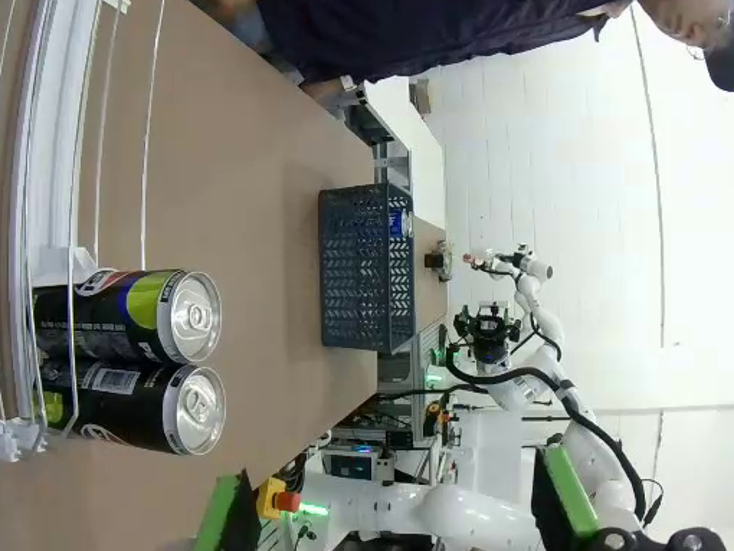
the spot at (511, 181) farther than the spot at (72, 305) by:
3.8 metres
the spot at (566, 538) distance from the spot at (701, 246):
4.3 metres
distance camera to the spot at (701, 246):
3.5 metres
